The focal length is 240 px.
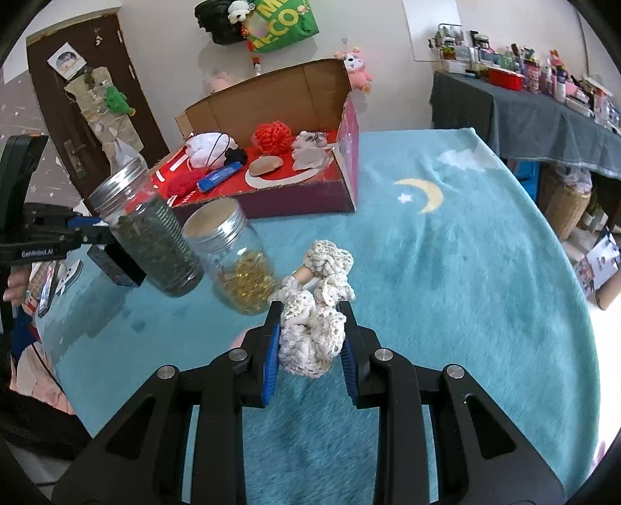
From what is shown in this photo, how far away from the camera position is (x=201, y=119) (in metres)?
0.43

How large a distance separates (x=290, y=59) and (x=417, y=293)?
4.344 feet

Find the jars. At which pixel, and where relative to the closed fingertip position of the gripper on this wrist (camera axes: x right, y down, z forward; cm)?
(155,237), offset (-12.7, -4.5, 4.0)

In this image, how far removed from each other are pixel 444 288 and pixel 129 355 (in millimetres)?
278

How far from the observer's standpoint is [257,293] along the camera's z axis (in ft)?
0.54

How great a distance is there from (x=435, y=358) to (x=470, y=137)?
1.135 feet

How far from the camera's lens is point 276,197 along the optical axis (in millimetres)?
225

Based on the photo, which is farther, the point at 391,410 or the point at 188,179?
the point at 188,179

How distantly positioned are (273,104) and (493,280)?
438 mm

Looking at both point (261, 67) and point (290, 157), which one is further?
point (261, 67)

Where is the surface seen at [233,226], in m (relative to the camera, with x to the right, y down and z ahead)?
(-0.043, -0.012, 0.131)

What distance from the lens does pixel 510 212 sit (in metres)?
0.17

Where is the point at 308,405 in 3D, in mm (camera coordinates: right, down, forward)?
(0, 90, 116)

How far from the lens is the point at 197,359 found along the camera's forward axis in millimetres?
153

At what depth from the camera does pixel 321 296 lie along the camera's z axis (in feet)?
0.36

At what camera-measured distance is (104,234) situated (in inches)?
6.81

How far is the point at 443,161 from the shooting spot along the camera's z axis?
0.858ft

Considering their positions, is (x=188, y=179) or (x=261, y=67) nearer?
(x=188, y=179)
